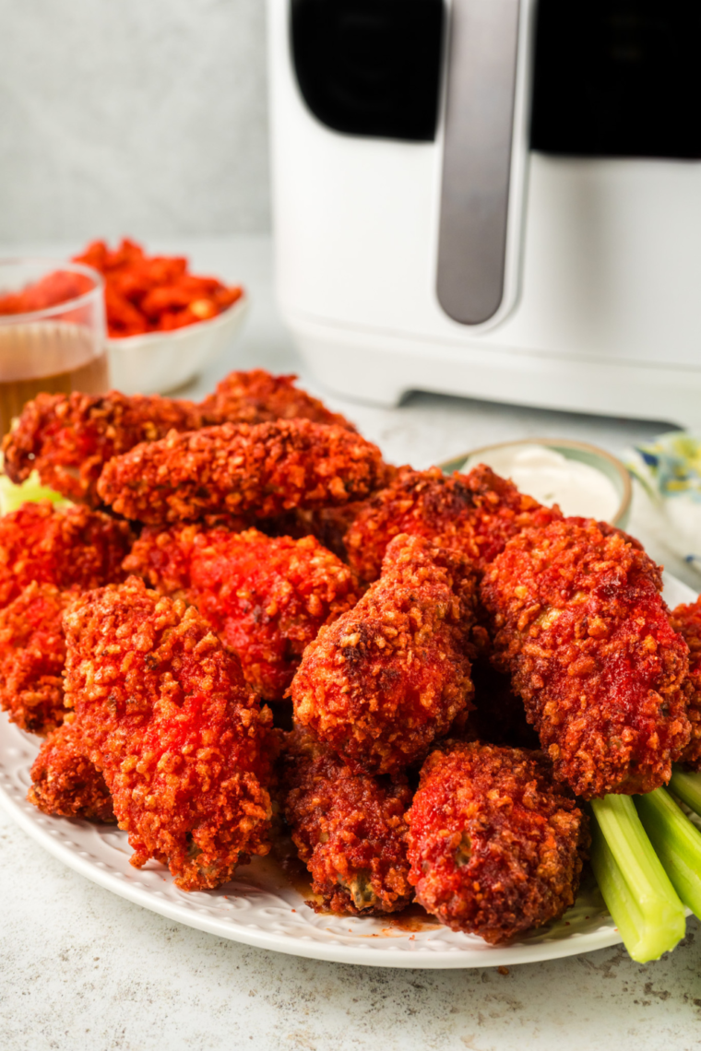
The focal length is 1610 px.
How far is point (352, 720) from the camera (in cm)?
45.2
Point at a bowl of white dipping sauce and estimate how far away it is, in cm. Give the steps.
Position in the image: (558, 476)
Edges: (440, 464), (630, 495)
Span in pixels = √((630 − 440)² + (495 − 464)²) = 193 px
Actual span ≈ 7.9 cm
Depth = focal length × actual span ÷ span in pixels = 1610 × 7.9 ÷ 193 = 65.9 cm
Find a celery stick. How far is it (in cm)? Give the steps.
Position in the image: (635, 879)
Edges: (605, 796), (660, 955)
Span in pixels = √((660 − 605)² + (955 − 796)²) = 168 px
Actual span ≈ 4.7 cm
Depth = focal length × actual span ÷ span in pixels = 1610 × 4.7 ÷ 168 = 45.0 cm
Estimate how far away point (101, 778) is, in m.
0.483
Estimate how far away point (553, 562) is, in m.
0.489
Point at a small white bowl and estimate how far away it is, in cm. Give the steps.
Position in the image: (172, 353)
Edges: (110, 381), (245, 315)
Span in pixels = √((245 − 110)² + (381 − 315)²) = 150 px
Actual span ≈ 7.9 cm
Depth = focal length × actual span ÷ span in pixels = 1610 × 7.9 ÷ 150 = 84.8 cm
